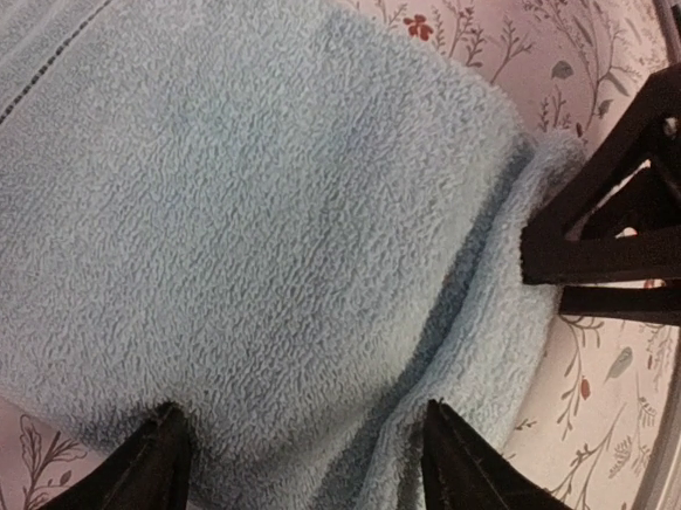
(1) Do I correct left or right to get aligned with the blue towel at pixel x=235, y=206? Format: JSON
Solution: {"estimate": "left"}
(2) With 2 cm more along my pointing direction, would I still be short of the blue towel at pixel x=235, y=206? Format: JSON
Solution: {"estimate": true}
